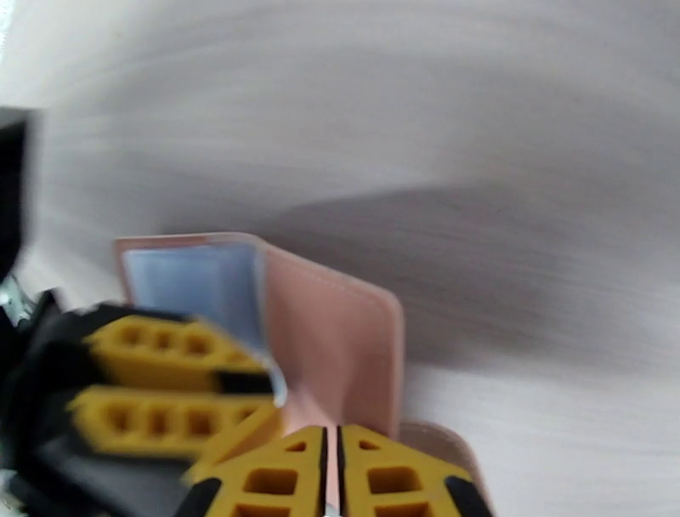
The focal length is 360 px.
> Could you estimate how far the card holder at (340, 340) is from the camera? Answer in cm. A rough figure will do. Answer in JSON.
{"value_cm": 10}
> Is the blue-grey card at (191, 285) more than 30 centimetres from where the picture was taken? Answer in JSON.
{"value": false}
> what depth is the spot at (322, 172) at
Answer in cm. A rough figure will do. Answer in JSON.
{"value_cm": 12}
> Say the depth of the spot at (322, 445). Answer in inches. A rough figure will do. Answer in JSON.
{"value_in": 3}
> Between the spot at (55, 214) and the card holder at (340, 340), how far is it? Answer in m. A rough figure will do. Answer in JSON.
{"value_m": 0.25}
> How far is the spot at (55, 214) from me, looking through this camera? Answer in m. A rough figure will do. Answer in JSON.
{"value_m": 0.20}
